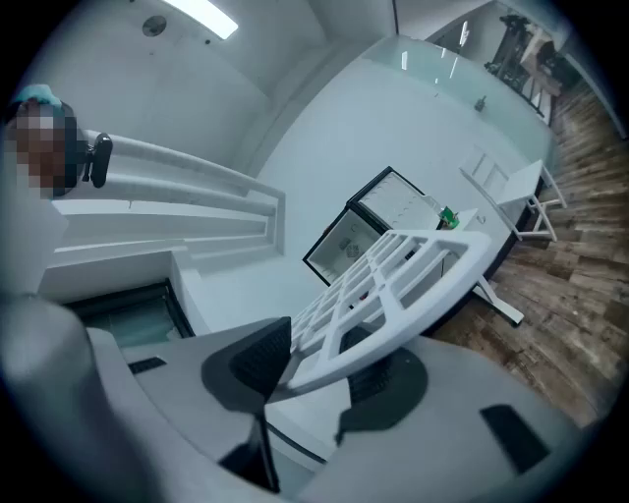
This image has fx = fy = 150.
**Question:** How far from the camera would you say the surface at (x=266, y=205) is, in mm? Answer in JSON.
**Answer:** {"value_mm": 1480}

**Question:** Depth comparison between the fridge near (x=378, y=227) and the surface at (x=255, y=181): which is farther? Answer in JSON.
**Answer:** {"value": "surface at (x=255, y=181)"}

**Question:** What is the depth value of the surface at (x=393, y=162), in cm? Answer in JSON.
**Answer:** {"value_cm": 104.0}

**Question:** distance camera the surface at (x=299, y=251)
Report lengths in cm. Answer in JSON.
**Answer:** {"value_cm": 151.1}

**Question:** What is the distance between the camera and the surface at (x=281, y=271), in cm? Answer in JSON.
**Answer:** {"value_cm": 140.4}

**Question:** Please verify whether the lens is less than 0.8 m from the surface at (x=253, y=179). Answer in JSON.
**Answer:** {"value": false}

